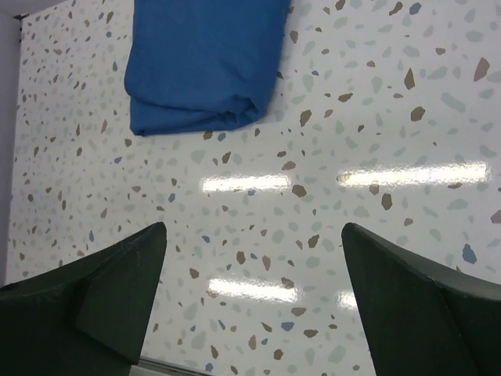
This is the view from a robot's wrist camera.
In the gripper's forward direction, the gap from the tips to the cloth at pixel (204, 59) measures 342 mm.
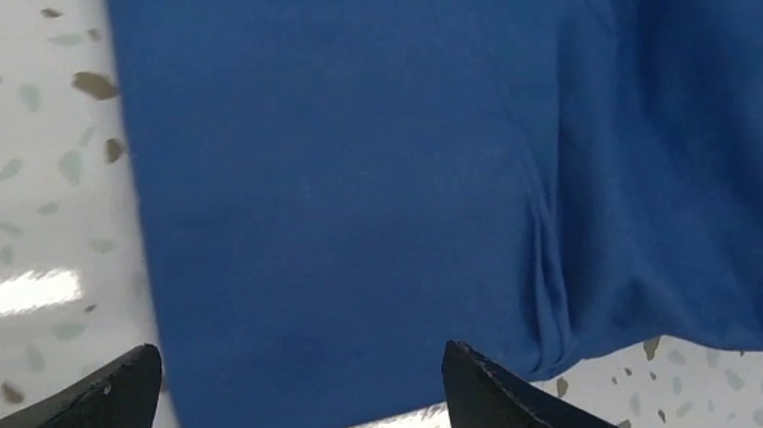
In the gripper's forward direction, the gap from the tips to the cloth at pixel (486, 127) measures 148 mm.
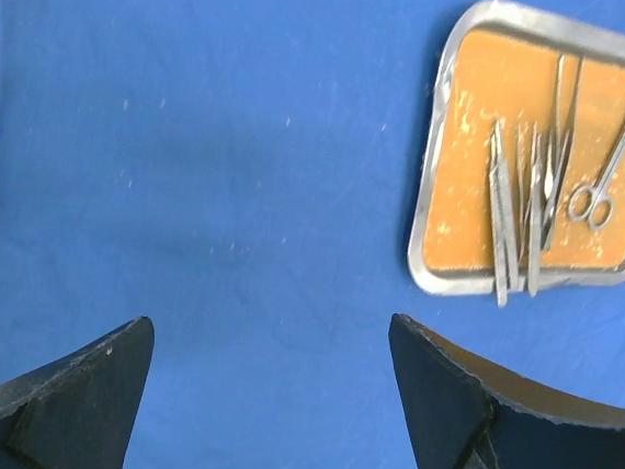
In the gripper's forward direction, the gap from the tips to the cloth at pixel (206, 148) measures 111 mm.
